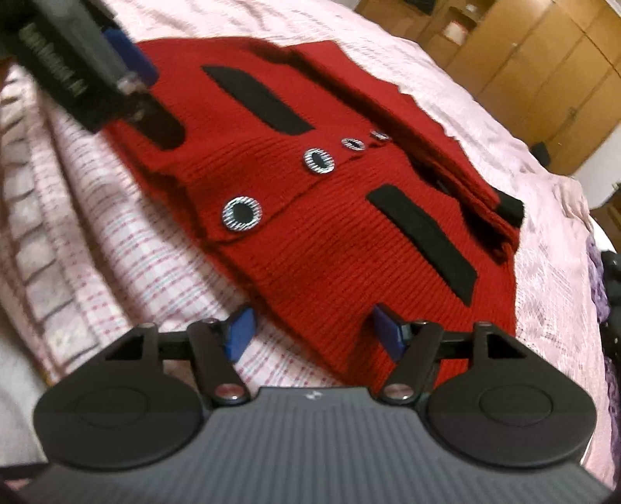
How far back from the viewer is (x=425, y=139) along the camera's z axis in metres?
0.316

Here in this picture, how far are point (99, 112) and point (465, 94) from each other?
1.494 m

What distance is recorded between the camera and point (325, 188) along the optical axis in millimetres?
196

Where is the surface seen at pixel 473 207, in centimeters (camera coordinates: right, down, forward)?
(18.8, -4.1, 30.7)

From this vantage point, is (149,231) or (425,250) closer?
(149,231)

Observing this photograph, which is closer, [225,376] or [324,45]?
[225,376]

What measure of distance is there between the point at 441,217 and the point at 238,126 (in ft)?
0.670

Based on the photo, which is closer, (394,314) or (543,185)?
(394,314)

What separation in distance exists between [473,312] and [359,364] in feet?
0.378

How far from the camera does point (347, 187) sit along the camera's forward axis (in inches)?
8.32

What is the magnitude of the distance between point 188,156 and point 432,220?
0.194 m

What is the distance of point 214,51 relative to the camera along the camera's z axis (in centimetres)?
25.3

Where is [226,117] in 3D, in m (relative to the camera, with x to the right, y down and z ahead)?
(-0.068, -0.095, 0.199)

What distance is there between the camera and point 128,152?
0.487ft

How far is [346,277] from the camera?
0.164 metres

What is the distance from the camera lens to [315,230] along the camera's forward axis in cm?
16.7

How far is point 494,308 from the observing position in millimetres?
211

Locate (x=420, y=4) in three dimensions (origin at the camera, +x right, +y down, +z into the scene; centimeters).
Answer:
(118.3, -269.2, 228.4)

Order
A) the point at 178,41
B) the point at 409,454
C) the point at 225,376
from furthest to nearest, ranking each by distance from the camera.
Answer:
the point at 178,41 > the point at 225,376 > the point at 409,454

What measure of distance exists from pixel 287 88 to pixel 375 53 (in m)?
0.545

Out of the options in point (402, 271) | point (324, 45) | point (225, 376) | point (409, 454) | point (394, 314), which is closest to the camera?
point (409, 454)

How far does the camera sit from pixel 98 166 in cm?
13.5

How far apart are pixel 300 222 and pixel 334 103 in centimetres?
22.0
